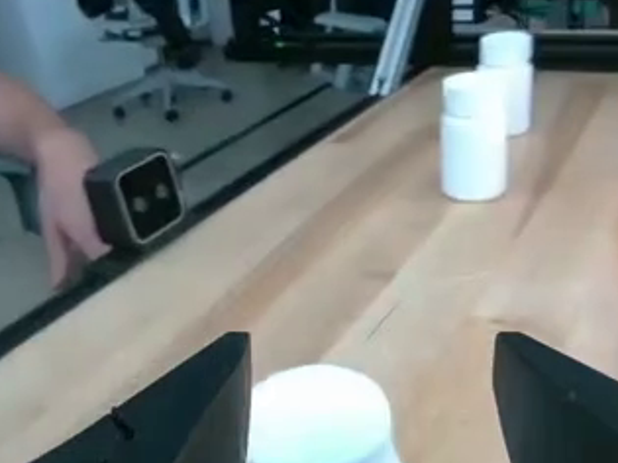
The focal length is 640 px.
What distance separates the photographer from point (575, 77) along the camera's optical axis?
60.0 cm

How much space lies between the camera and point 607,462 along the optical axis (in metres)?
0.071

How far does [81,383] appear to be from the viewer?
0.274 m

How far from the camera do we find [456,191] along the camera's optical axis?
0.389 meters

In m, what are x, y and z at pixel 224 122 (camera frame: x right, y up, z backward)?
(-0.426, 0.550, -3.291)

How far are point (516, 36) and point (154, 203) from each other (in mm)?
284

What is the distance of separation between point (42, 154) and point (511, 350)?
2.302 feet

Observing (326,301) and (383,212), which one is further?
(383,212)

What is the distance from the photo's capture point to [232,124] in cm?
327.8

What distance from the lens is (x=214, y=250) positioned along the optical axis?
0.370 m

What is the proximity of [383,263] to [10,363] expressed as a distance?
0.186 m

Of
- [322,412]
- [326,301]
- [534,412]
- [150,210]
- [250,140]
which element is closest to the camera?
[534,412]

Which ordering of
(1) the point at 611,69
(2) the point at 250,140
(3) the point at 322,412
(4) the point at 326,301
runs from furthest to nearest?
1. (2) the point at 250,140
2. (1) the point at 611,69
3. (4) the point at 326,301
4. (3) the point at 322,412

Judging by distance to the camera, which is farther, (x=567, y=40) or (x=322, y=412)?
(x=567, y=40)

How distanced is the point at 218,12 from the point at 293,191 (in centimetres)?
47.0

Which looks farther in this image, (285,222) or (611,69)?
(611,69)

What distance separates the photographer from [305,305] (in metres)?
0.309

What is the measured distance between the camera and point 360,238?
36.3 cm

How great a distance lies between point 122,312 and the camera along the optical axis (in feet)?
1.050

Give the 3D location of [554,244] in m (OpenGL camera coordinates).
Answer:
(0.129, -0.007, -0.334)

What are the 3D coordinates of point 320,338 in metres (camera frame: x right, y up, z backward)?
(0.005, -0.048, -0.283)

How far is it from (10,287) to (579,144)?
539mm

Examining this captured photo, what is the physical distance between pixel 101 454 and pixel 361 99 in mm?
577
